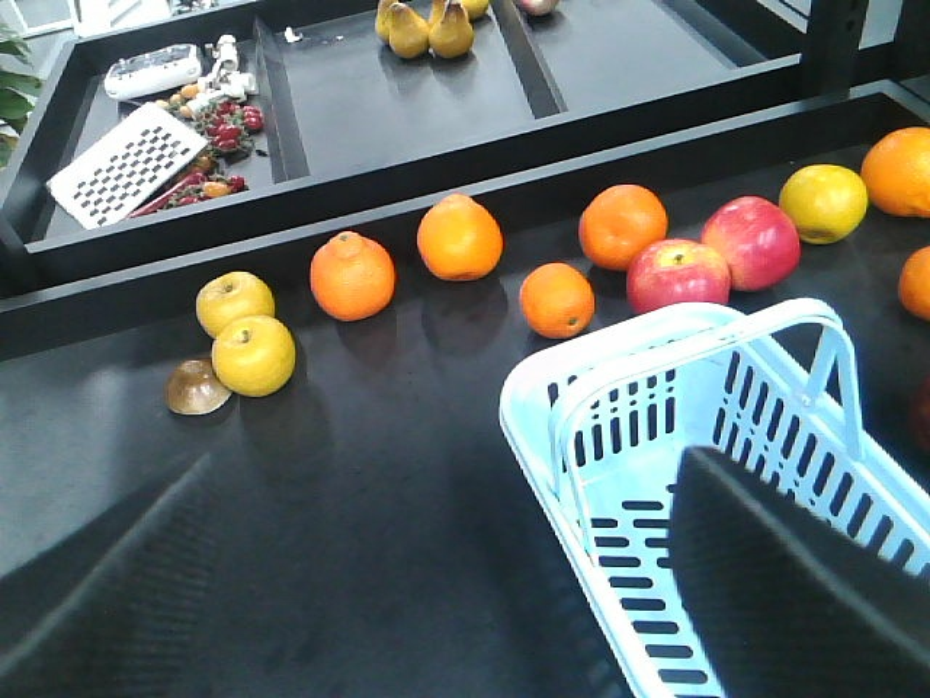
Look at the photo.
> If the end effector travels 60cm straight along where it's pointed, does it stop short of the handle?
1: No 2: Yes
1: No
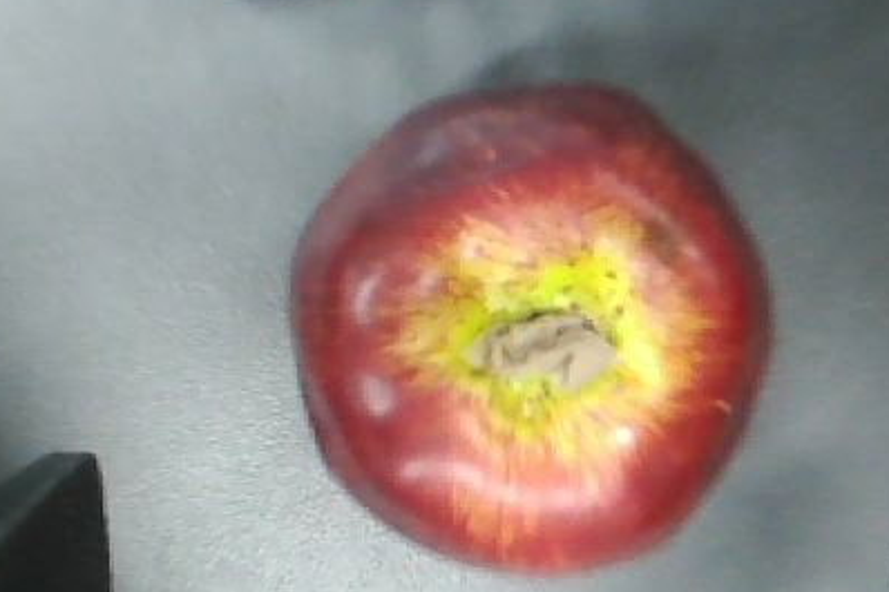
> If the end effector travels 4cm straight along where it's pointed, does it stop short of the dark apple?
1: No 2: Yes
1: No
